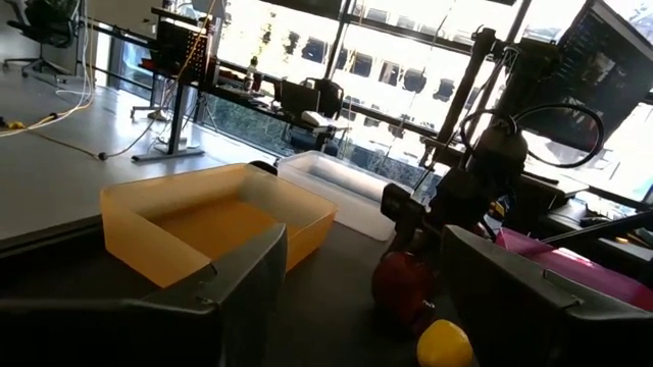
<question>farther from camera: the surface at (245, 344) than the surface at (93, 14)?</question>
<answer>No.</answer>
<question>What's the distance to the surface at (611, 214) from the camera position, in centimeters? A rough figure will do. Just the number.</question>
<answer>103</answer>
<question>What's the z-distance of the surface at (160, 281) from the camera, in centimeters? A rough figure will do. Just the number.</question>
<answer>33</answer>
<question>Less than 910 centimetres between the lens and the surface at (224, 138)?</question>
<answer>Yes.</answer>
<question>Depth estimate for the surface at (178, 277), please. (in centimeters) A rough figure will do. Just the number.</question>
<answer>32</answer>
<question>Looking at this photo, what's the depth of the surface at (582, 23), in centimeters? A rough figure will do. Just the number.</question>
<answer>85</answer>
